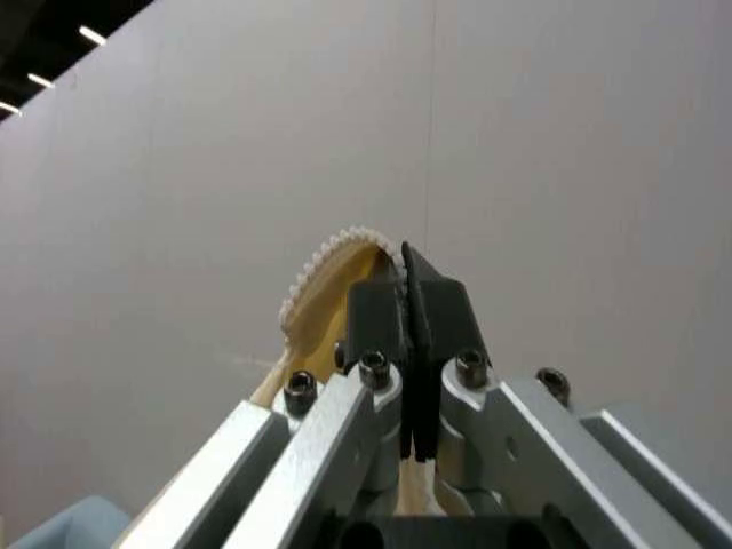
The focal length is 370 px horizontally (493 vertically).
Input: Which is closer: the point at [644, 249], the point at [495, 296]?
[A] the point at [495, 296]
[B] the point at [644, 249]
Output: [B] the point at [644, 249]
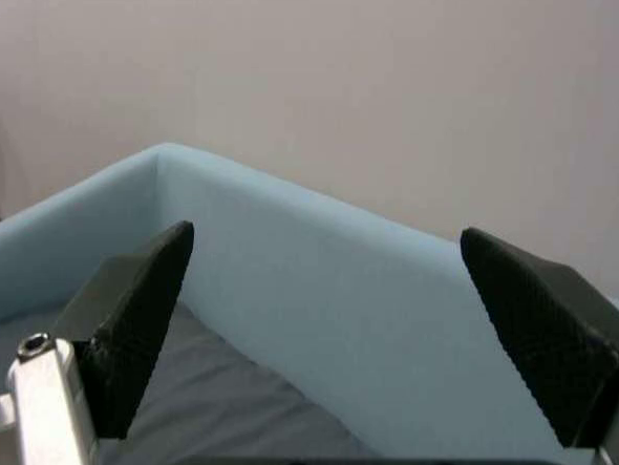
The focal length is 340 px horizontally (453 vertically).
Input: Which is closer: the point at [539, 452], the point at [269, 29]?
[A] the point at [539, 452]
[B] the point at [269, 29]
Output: [A] the point at [539, 452]
